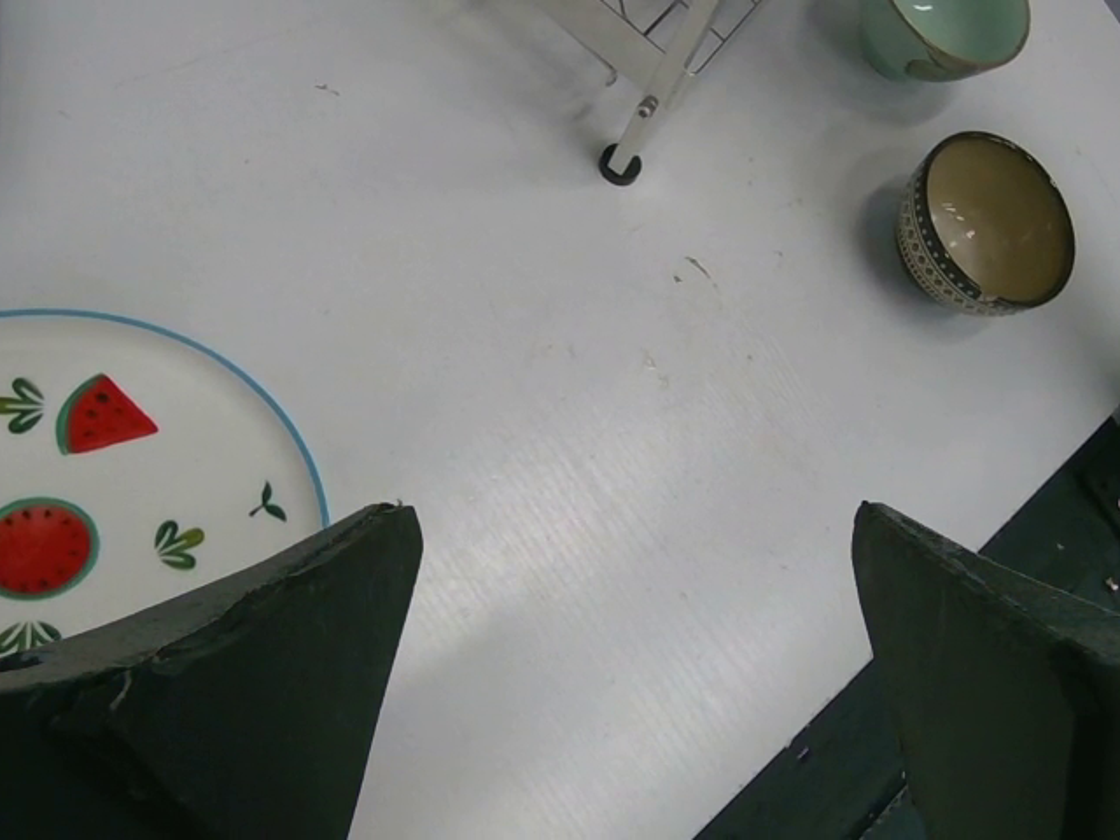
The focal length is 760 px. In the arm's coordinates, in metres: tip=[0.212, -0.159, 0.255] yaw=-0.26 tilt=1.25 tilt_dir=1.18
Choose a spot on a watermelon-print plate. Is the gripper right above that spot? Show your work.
Watermelon-print plate: at (100, 480)
Where the gripper would land: (462, 628)
Error right in the image ~ -0.153 m
Error up in the image ~ 0.051 m
Image right, in the arm's axes = (cos(yaw), sin(yaw)) = (cos(-0.26), sin(-0.26)) = (0.966, -0.257)
Image up, in the arm's axes = (-sin(yaw), cos(yaw)) = (0.257, 0.966)
Move = error right * image right + error up * image up = -0.153 * (0.966, -0.257) + 0.051 * (0.257, 0.966) = (-0.135, 0.089) m
Goal = tip + move = (0.212, -0.159) + (-0.135, 0.089) = (0.077, -0.070) m
Length of the move = sqrt((-0.135)**2 + 0.089**2) = 0.162 m
Lined up (within 0.02 m)? 0.162 >= 0.02, so no
